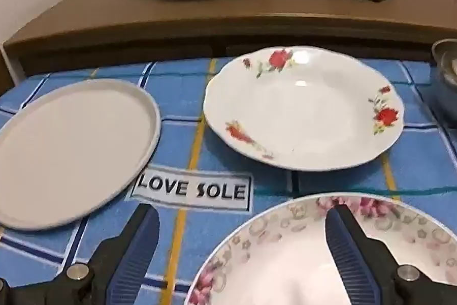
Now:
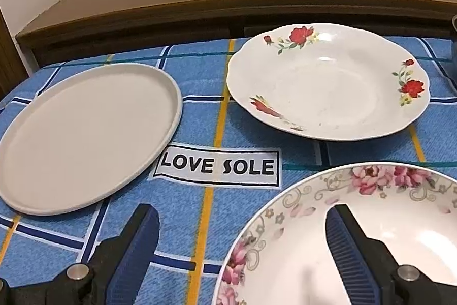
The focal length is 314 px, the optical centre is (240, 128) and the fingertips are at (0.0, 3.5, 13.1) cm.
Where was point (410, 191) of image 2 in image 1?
[375, 221]
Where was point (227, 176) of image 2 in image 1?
[200, 199]
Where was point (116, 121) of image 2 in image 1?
[97, 138]
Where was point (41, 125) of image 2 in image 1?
[26, 137]
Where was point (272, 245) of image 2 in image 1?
[239, 269]
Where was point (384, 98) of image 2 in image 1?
[358, 126]
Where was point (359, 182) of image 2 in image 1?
[325, 212]
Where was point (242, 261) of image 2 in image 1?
[209, 284]
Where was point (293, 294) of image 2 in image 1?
out of view
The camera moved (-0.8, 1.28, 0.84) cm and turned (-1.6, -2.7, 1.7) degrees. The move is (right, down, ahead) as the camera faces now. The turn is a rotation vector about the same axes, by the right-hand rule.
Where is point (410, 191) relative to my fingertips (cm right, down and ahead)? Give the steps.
In image 1: (375, 221)
Lens distortion: too large to triangulate
Estimated depth ~ 17.0 cm
Right of the camera ~ 10.4 cm
Down from the camera ~ 3.9 cm
Offset = (right, down, depth) - fingertips = (10.4, 3.9, 17.0) - (0.0, 3.5, 13.1) = (10.4, 0.4, 3.9) cm
Between the fingers? no
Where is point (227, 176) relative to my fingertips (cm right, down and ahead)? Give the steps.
In image 1: (200, 199)
Lens distortion: too large to triangulate
Estimated depth ~ 21.9 cm
Right of the camera = (x - centre x) * depth / focal length = (227 - 240) * 21.9 / 314 = -0.9 cm
Down from the camera = (y - centre y) * depth / focal length = (176 - 128) * 21.9 / 314 = 3.3 cm
Offset = (right, down, depth) - fingertips = (-0.9, 3.3, 21.9) - (0.0, 3.5, 13.1) = (-0.9, -0.2, 8.8) cm
Between the fingers? no
